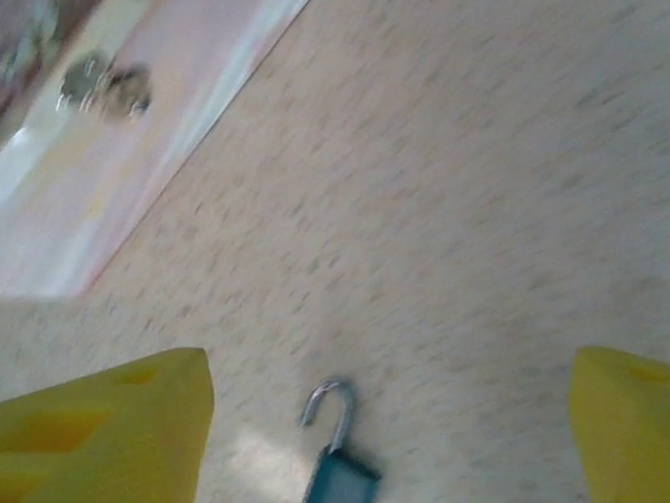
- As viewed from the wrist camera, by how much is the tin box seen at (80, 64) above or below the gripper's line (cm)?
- 1.7cm up.
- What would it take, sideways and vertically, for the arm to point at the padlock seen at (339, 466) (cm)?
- That's 1.7cm to the left and 11.9cm down.
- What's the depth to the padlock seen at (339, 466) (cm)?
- The padlock seen at (339, 466) sits about 20.7cm away.
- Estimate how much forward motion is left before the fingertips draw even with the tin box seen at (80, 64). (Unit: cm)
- 13.1cm ahead.
